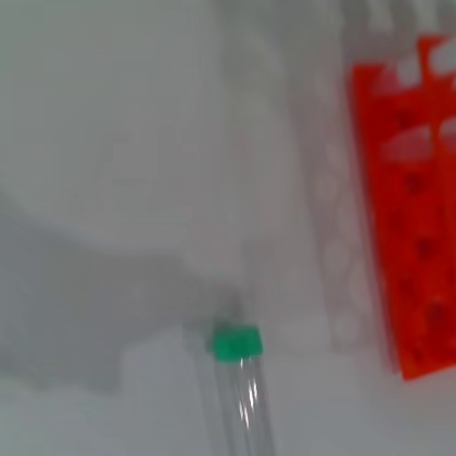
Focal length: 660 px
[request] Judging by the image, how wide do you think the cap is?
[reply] ~2.1 cm
